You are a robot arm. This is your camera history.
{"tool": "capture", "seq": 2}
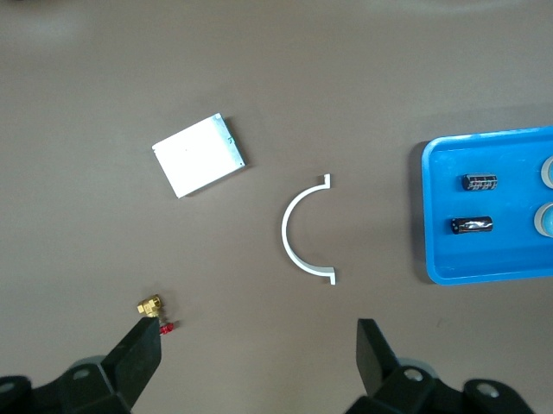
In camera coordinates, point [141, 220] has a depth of 62.2cm.
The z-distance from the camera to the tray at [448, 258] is 62.1cm.
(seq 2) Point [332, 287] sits 63.2cm from the camera.
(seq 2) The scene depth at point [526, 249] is 61.7cm.
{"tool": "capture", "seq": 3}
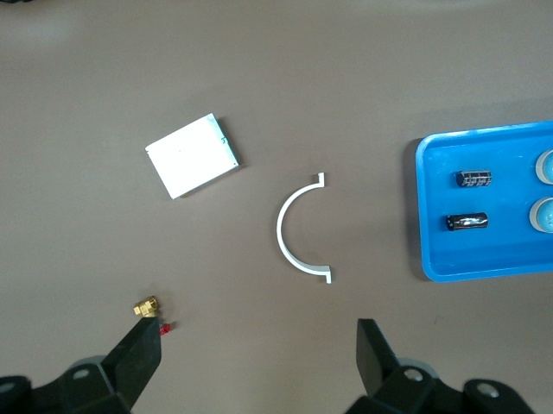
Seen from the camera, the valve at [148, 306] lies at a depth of 62.1cm.
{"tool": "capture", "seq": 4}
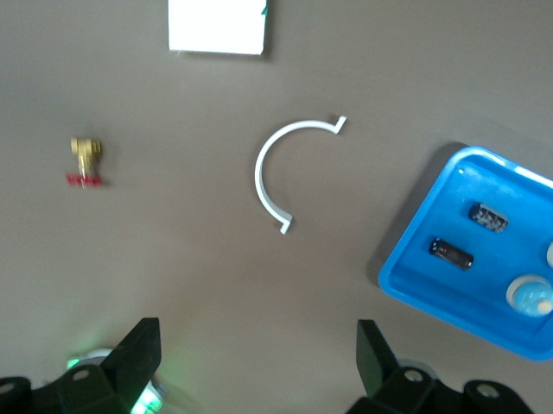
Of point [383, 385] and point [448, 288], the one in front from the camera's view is point [383, 385].
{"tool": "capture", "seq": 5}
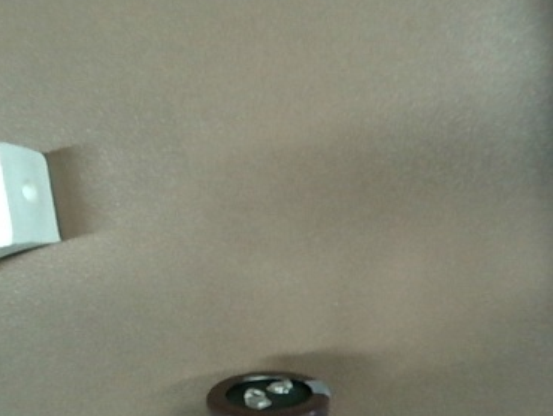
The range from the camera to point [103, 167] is 16.8cm.
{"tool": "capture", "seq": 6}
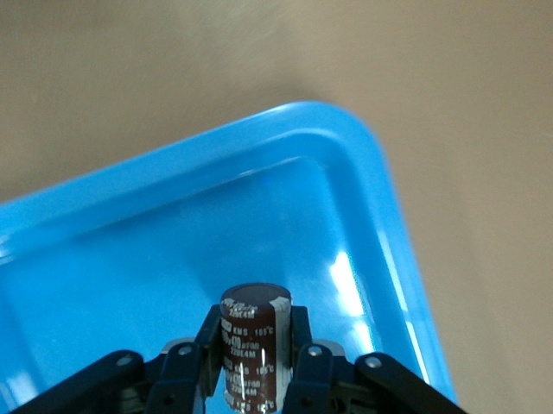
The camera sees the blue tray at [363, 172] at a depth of 14.8cm.
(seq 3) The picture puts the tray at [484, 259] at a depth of 61.7cm.
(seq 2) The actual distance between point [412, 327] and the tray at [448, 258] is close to 14.8cm.
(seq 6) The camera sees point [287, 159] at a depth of 17.2cm.
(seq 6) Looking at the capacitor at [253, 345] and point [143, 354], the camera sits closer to the capacitor at [253, 345].
